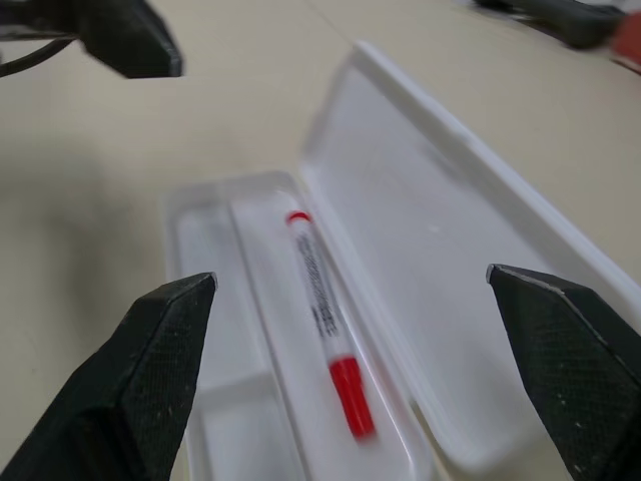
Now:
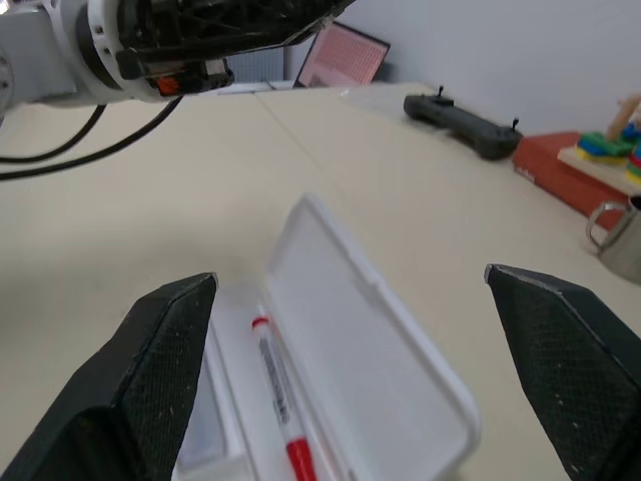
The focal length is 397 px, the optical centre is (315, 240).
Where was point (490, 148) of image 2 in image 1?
[583, 31]
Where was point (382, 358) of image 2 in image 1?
[467, 248]
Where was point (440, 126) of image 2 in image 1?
[513, 11]
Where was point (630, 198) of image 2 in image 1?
out of view
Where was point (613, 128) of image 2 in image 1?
out of view
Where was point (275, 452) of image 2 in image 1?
[312, 371]
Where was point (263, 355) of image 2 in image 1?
[298, 255]
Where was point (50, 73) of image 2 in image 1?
out of view
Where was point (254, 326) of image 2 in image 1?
[289, 221]
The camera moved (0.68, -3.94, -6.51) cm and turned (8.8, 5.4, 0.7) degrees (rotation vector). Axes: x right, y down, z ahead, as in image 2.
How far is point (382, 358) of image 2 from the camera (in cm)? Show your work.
In image 1: (467, 248)
Lens distortion: small
With the camera's turn undone = (467, 248) rotated by (-8.8, -5.4, -0.7) degrees = (428, 307)
Disparity in y = 307 - 358 = -51 px
Pixels from centre = 307 - 240 = 67 px
Depth = (focal length * move down - pixels from centre * move ahead) / disparity = (397 * (-3.94) - 67 * (-6.51)) / (-51) = (-1564.18 - (-436.17)) / (-51) = -1128.01 / (-51) = 22.1 cm
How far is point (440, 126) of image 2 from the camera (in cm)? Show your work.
In image 1: (513, 11)
Lens distortion: small
With the camera's turn undone = (513, 11) rotated by (-8.8, -5.4, -0.7) degrees = (454, 91)
Disparity in y = 91 - 126 = -35 px
Pixels from centre = 91 - 240 = -149 px
Depth = (focal length * move down - pixels from centre * move ahead) / disparity = (397 * (-3.94) - (-149) * (-6.51)) / (-35) = (-1564.18 - 969.99) / (-35) = -2534.17 / (-35) = 72.4 cm
